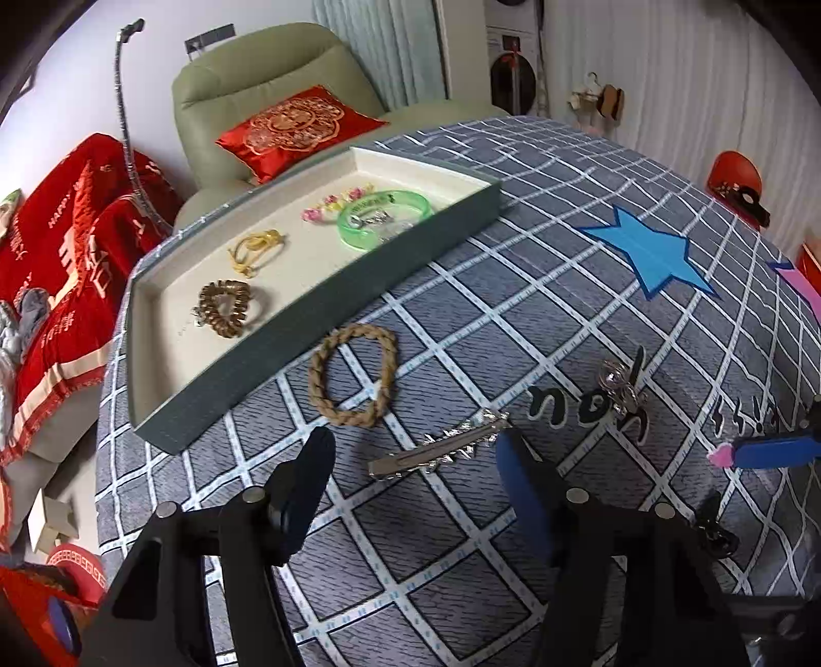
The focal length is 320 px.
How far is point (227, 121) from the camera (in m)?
0.738
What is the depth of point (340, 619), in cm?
9.1
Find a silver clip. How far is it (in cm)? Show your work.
Location: (483, 427)
Edges: (375, 478), (507, 420)
Size in pixels = sqrt((507 - 375)^2 + (478 - 420)^2) = 144 px
Actual size: about 6.3 cm
Depth = focal length * actual size / size in pixels = 320 * 6.3 / 144 = 14.0 cm
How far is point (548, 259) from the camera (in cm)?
19.7
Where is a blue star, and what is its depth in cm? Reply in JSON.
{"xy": [657, 255], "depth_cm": 19.3}
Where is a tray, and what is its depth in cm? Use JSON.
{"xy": [172, 346], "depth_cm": 19.3}
